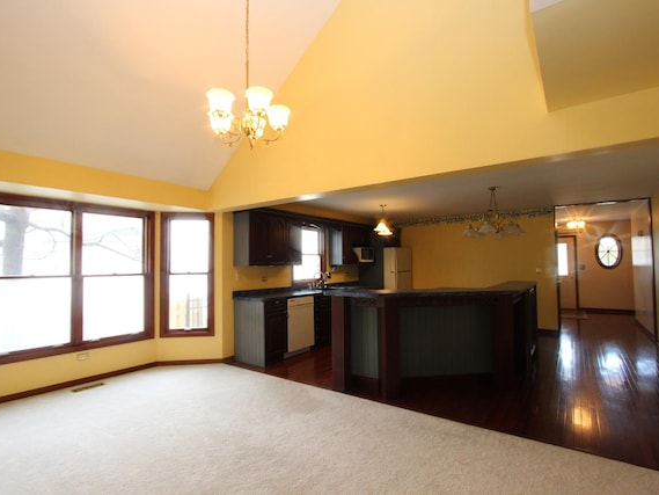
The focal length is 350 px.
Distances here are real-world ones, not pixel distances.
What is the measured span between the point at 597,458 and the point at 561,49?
9.07ft

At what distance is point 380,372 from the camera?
3.85m

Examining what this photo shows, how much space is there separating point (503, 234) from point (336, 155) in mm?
3111

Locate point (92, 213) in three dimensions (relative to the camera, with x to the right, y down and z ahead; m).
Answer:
(-3.09, -0.44, 4.45)

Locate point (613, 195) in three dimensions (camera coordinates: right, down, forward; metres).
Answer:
(4.62, -0.85, 5.75)

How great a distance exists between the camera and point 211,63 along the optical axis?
3.58 meters

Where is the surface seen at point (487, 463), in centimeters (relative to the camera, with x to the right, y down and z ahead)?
(112, 153, 249)

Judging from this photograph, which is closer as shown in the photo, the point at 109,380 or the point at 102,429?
the point at 102,429

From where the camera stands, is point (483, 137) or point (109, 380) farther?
point (109, 380)

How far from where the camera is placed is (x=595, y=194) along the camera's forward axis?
18.6ft

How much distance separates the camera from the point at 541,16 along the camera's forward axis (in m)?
1.75

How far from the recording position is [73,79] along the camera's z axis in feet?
10.2

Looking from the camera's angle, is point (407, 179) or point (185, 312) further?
point (185, 312)

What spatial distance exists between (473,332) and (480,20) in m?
3.13

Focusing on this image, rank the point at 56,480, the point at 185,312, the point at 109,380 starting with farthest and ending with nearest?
1. the point at 185,312
2. the point at 109,380
3. the point at 56,480

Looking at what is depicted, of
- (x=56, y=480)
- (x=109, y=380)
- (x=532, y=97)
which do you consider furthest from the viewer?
(x=109, y=380)

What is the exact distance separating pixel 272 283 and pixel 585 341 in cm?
557

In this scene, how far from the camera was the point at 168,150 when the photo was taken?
4.20 meters

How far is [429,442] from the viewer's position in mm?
2785

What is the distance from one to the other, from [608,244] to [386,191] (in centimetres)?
779

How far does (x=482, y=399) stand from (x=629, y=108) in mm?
2864

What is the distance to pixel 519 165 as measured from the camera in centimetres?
290

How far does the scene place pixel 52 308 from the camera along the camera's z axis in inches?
162
